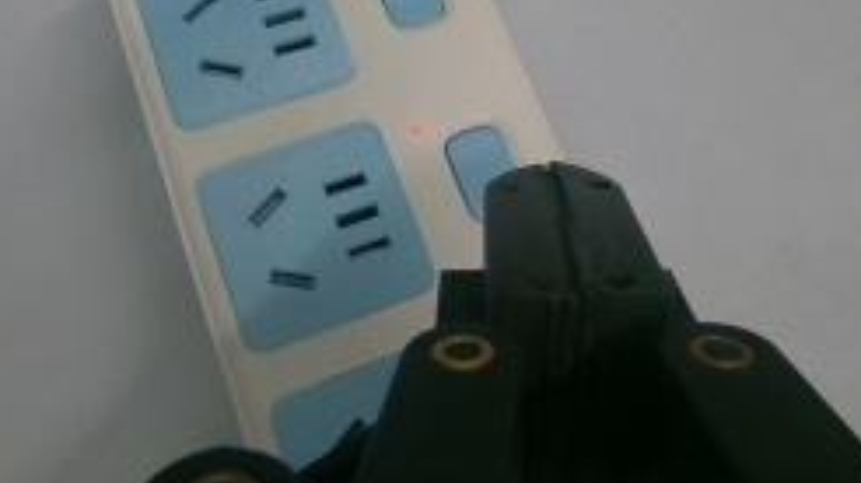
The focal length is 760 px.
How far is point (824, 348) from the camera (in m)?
0.173
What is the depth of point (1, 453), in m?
0.144
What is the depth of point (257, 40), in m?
0.144
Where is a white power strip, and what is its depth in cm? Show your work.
Pixel: (337, 99)
Opposite edges: (172, 205), (529, 94)
Size in the image = √((529 - 172)² + (205 - 94)²) = 374 px
Real size ≈ 7.0 cm
Depth = focal length × real size / size in the image = 760 × 7.0 / 374 = 14.2 cm
